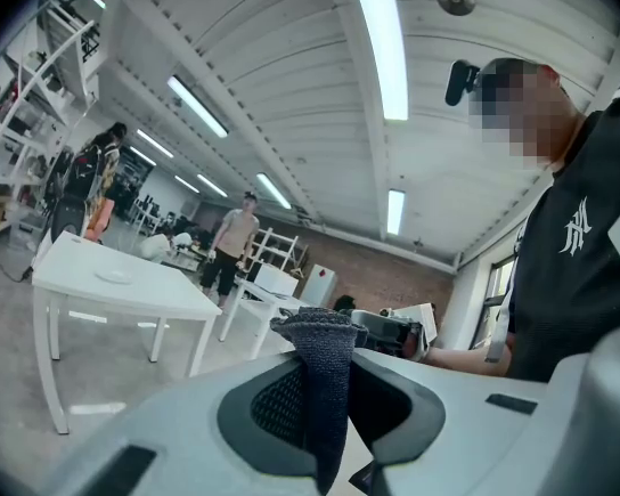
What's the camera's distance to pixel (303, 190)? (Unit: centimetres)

425.8

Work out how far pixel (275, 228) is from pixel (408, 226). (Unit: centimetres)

426.6

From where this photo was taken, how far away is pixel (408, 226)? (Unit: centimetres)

349.0

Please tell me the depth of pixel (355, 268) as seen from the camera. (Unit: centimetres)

451.8

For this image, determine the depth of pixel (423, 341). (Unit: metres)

0.204

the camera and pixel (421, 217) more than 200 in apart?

Nope.

